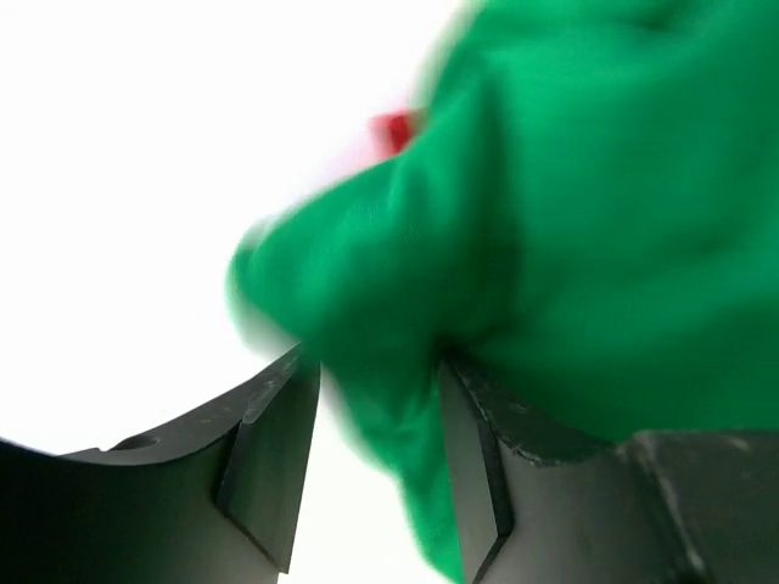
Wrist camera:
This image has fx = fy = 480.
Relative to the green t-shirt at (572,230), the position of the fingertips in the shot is lower.
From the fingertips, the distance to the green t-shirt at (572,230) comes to 7.0 cm.
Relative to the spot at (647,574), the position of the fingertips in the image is higher.
